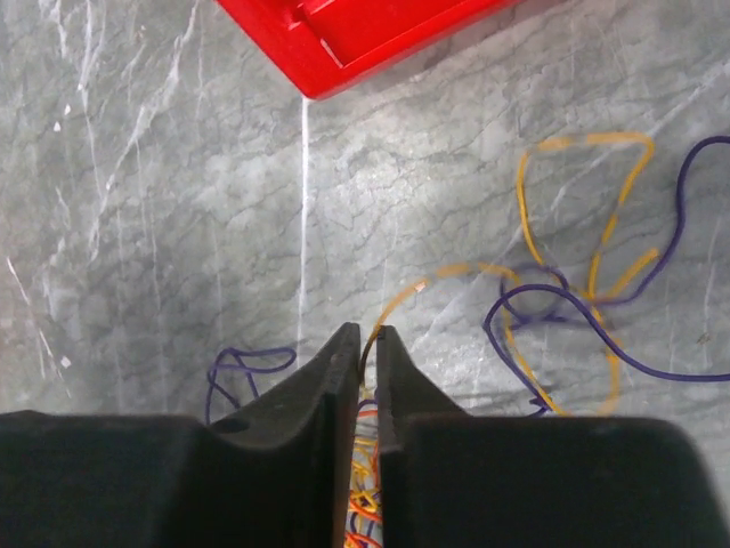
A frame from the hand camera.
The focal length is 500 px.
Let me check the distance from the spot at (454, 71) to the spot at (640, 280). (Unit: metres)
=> 0.09
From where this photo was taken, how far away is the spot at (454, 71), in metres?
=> 0.16
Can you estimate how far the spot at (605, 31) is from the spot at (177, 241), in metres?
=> 0.18
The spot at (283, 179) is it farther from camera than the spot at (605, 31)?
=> yes
